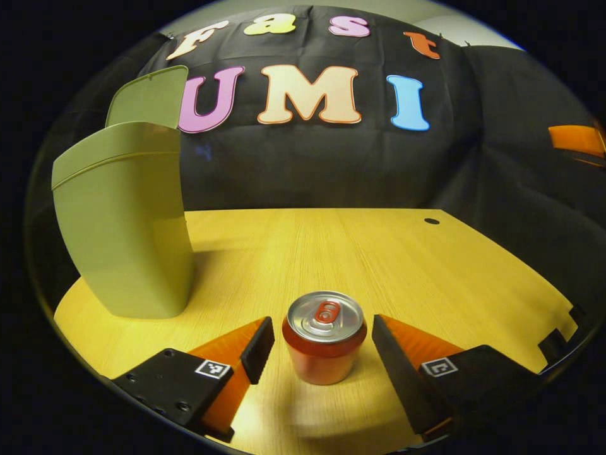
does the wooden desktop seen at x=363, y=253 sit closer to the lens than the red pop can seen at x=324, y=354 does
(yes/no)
No
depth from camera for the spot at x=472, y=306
22.4 cm
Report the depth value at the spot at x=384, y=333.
10.7 cm
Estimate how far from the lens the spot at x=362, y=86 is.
52.5 cm
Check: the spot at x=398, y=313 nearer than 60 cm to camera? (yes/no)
Yes
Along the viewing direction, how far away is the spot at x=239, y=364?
7.7 cm
